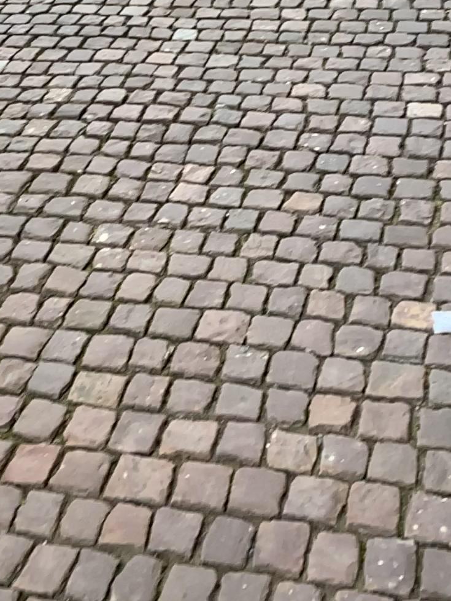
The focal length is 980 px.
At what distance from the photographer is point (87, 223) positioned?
2619 millimetres

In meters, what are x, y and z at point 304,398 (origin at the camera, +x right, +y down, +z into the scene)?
(0.16, 0.20, 2.05)

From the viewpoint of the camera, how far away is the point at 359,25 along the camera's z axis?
3.54 metres

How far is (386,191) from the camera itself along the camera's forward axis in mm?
2647

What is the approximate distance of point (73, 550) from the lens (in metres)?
1.79

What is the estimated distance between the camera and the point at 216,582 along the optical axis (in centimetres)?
172

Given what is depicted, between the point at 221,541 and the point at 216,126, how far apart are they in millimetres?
1549

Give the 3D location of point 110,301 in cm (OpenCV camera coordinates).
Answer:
(-27, 0, 235)

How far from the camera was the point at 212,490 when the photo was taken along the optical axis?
1.88m

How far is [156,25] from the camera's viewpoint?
3667 mm

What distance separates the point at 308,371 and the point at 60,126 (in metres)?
1.37

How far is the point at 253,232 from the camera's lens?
2534mm

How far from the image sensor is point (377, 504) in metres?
1.82

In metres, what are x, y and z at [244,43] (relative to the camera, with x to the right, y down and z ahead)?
(0.07, -0.93, 3.48)

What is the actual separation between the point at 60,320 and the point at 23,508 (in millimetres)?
552
